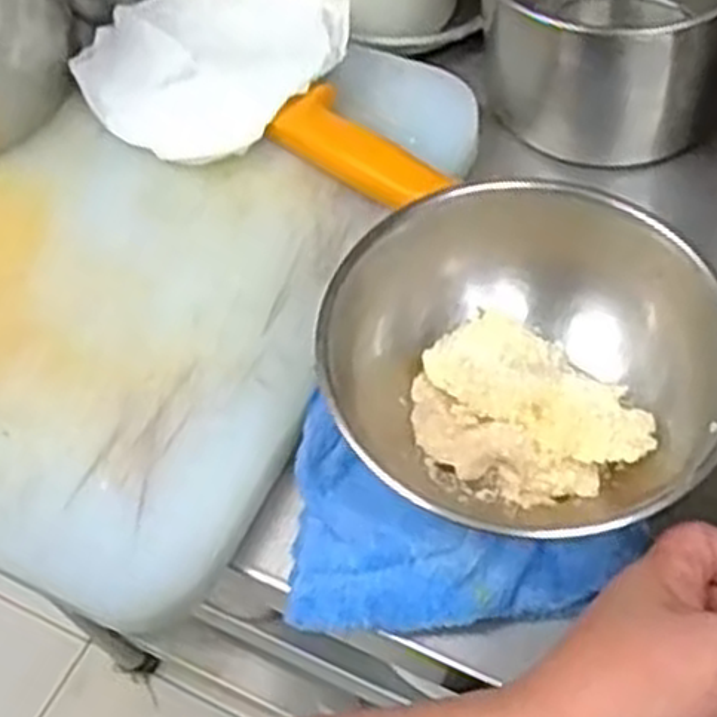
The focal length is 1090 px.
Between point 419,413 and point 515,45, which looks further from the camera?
point 515,45

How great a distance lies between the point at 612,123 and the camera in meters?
0.593

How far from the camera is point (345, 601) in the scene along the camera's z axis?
45.0 centimetres

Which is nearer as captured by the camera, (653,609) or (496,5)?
(653,609)

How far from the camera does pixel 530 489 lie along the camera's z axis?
0.464 metres

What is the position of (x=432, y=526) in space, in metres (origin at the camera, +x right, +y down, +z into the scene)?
(0.032, 0.072, 0.461)

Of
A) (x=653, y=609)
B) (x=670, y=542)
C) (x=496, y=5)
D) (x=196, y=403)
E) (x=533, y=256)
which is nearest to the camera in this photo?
(x=653, y=609)

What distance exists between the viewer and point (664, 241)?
454 mm

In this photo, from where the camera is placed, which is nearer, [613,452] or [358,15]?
[613,452]

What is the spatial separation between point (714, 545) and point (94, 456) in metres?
0.274

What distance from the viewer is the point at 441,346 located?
0.493 metres

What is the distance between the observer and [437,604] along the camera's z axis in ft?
1.457

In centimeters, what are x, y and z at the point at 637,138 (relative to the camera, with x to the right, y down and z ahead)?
(15.4, -12.1, 59.7)

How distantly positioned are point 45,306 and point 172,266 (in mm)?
65

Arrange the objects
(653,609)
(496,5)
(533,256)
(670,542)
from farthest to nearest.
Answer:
(496,5), (533,256), (670,542), (653,609)

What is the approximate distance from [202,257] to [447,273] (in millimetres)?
155

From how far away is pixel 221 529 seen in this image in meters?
0.484

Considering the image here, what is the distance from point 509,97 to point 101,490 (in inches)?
12.03

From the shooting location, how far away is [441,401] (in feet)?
1.582

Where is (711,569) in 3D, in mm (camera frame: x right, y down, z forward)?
(130, 78, 390)

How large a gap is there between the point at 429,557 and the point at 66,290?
0.232 m

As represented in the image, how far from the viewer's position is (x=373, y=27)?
62.0 centimetres
